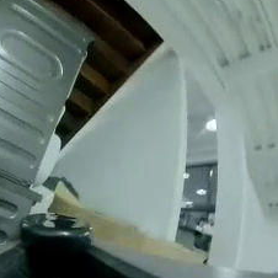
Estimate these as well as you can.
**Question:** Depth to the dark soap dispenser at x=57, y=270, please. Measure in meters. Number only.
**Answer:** 0.079

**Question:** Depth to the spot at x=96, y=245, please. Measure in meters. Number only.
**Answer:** 0.091

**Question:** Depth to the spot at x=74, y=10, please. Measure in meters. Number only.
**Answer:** 1.405

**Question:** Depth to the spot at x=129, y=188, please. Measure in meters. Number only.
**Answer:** 1.359

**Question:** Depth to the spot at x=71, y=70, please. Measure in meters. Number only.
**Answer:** 0.759

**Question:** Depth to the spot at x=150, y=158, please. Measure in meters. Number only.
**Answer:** 1.403

